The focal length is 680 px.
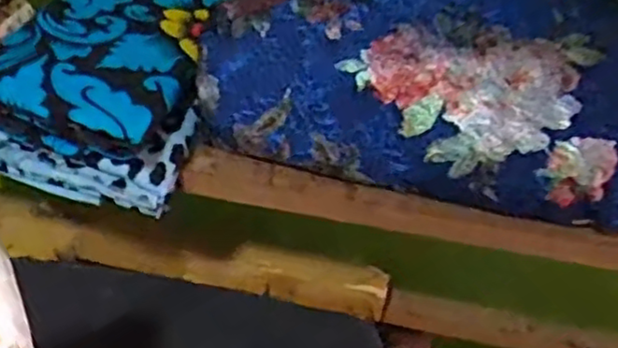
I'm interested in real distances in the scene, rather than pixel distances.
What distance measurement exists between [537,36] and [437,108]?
0.074 meters

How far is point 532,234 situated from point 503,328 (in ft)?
0.896

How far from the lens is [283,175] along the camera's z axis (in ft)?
1.652

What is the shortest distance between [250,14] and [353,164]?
0.401ft

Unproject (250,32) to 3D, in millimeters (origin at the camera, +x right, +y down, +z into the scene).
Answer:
(-42, -93, 471)

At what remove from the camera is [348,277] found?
2.336ft

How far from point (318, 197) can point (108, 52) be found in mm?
187

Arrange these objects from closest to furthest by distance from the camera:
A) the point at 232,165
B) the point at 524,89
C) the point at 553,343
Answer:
1. the point at 524,89
2. the point at 232,165
3. the point at 553,343

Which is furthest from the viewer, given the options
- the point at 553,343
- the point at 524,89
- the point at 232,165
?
the point at 553,343

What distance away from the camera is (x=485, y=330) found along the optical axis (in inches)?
28.77

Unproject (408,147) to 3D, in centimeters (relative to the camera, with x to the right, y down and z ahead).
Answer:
(6.0, -1.5, 46.9)

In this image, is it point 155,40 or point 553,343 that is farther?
point 553,343

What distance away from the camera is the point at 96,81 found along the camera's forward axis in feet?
1.540

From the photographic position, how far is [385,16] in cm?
47.5

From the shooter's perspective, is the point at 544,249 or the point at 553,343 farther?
the point at 553,343

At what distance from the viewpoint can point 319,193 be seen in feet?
1.628

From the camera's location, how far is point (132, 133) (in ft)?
1.464

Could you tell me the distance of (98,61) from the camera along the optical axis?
488 mm

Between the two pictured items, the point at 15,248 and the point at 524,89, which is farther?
the point at 15,248

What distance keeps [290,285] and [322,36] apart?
32.3 centimetres

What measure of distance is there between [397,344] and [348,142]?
0.447 metres

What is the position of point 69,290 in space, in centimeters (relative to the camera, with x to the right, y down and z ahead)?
(-25.5, 12.3, 68.6)

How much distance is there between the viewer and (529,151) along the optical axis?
0.453 m
